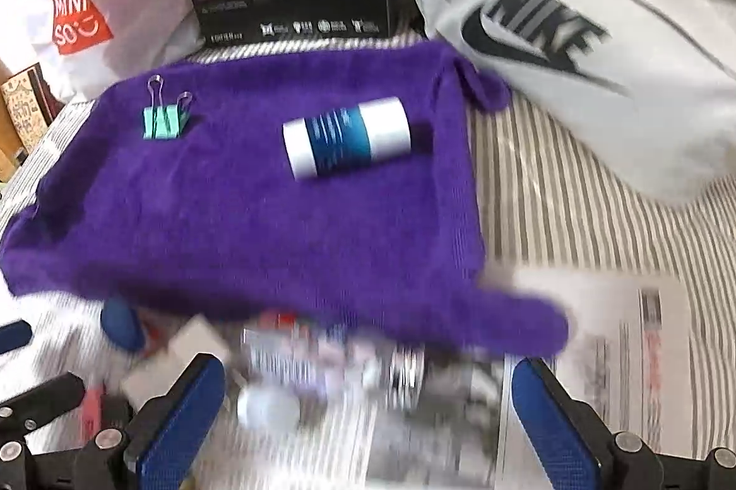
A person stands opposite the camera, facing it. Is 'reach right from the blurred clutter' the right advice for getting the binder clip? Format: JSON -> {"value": "yes"}
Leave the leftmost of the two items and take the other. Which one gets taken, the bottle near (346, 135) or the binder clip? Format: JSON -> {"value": "the bottle"}
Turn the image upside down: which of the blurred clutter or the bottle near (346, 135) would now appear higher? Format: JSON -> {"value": "the blurred clutter"}
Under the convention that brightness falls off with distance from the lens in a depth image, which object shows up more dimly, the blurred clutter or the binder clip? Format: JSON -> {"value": "the binder clip"}
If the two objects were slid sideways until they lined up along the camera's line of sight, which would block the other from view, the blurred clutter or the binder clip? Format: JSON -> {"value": "the blurred clutter"}
